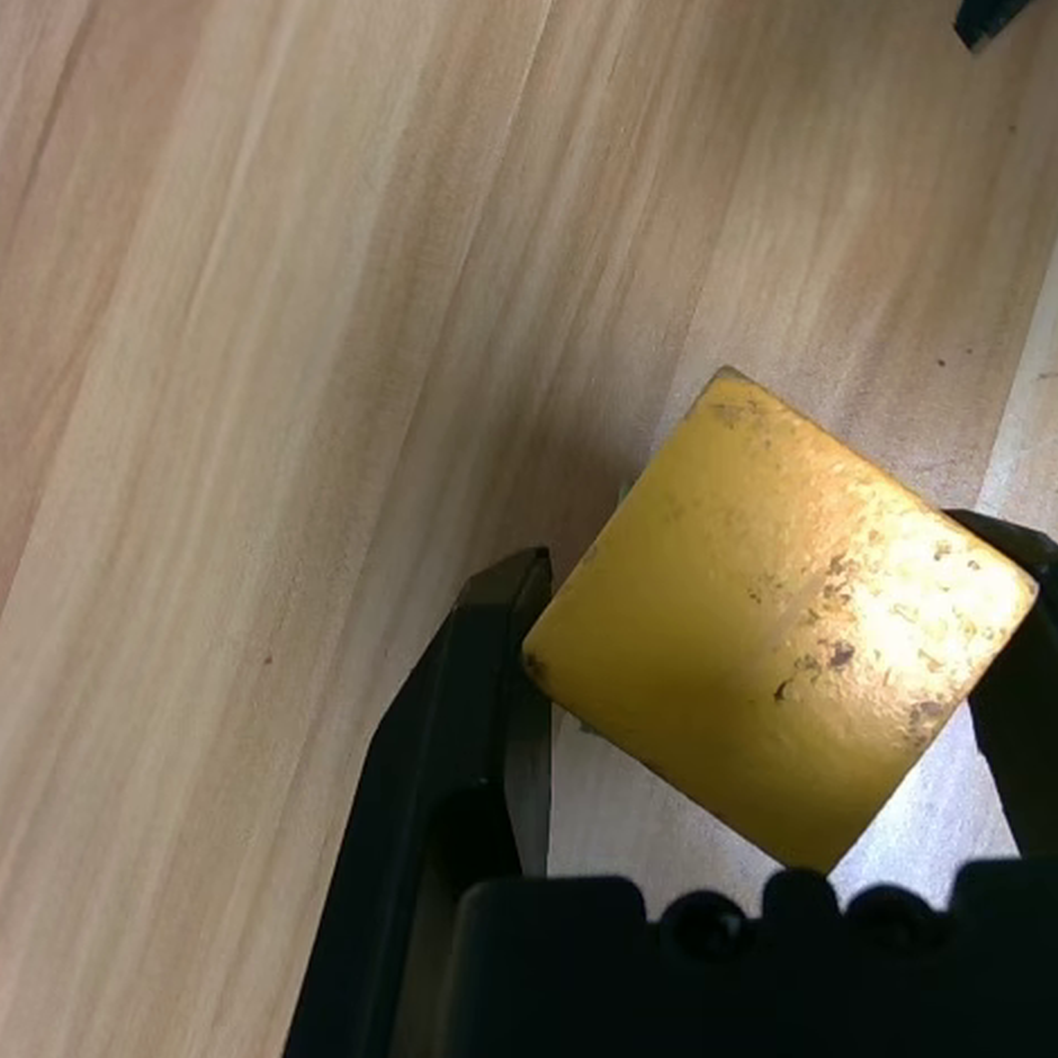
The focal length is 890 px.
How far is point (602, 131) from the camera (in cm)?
22.0
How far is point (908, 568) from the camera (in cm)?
9.1
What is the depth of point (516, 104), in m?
0.220
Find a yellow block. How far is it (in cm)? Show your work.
Position in the image: (775, 624)
Endpoints: (616, 513), (932, 738)
Apparent size = sqrt((932 - 616)**2 + (738 - 513)**2) = 388 px
True size ~ 4.0 cm
Distance = focal length * true size / apparent size = 890 * 4.0 / 388 = 9.2 cm
